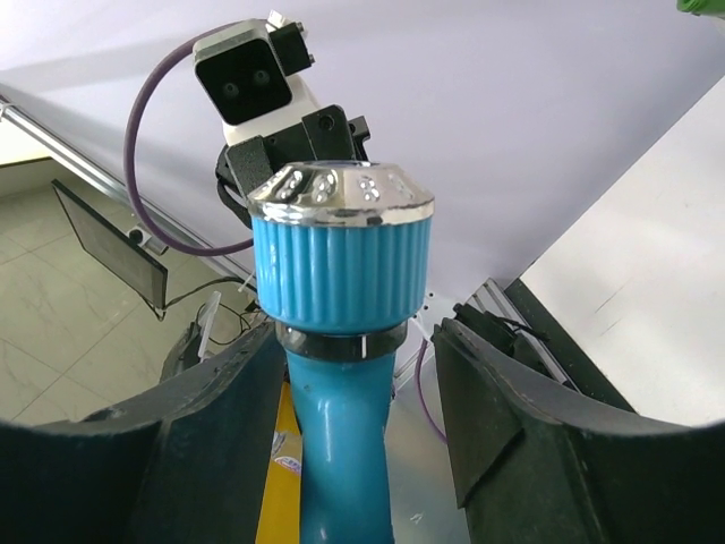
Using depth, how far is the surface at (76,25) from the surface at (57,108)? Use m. 0.138m
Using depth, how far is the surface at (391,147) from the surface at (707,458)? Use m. 0.750m
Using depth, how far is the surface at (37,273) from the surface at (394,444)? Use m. 3.167m
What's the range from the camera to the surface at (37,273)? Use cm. 296.4cm
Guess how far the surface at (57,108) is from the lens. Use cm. 74.3cm
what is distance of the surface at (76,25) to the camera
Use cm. 69.5cm
